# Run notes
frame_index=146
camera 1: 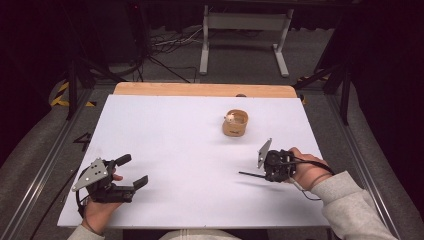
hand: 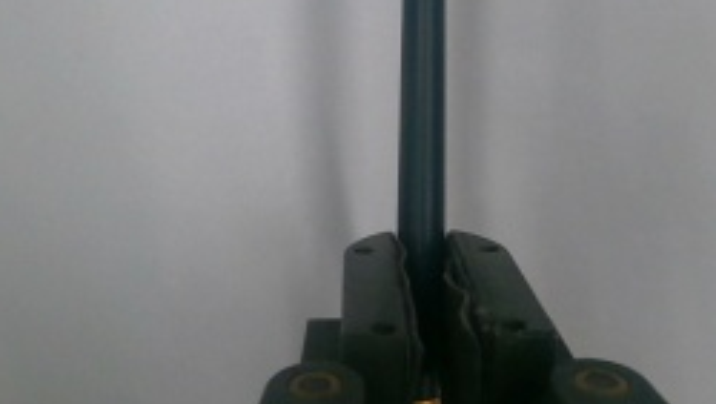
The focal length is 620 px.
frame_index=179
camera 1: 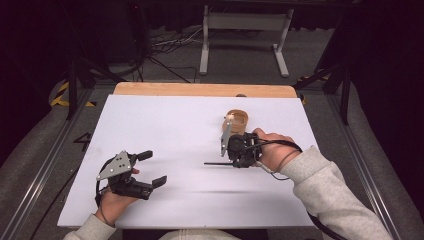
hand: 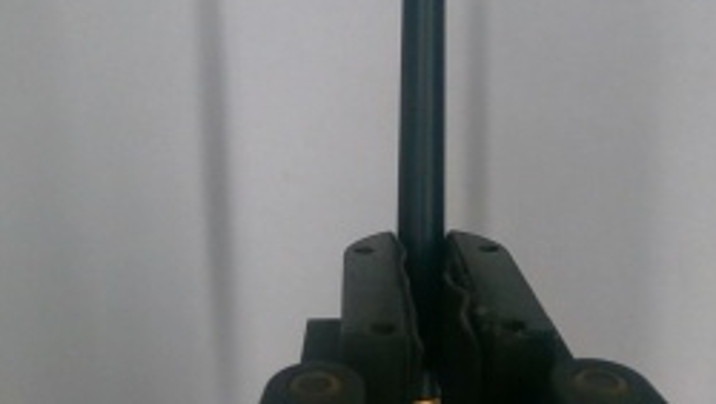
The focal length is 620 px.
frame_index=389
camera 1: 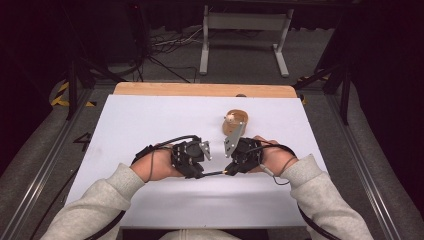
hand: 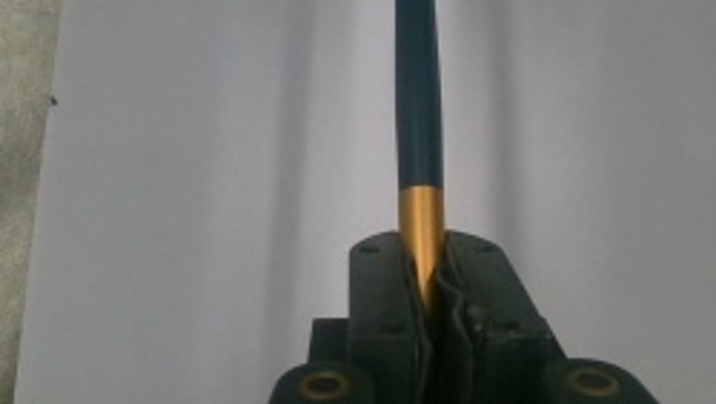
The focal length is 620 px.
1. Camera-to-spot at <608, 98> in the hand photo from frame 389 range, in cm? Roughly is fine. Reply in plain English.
The depth is 19 centimetres.
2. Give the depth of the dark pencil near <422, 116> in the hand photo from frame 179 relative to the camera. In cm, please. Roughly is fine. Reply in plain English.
I'd estimate 9 centimetres.
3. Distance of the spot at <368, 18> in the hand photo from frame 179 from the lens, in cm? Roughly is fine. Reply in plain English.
It's roughly 19 centimetres from the lens.
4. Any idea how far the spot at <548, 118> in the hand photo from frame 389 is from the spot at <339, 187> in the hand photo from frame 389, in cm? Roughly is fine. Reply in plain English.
They're about 7 centimetres apart.
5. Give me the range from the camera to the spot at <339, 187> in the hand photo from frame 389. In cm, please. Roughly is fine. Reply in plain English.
About 19 centimetres.
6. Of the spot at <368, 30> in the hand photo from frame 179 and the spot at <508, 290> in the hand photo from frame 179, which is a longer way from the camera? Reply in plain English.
The spot at <368, 30> in the hand photo from frame 179, I'd say.
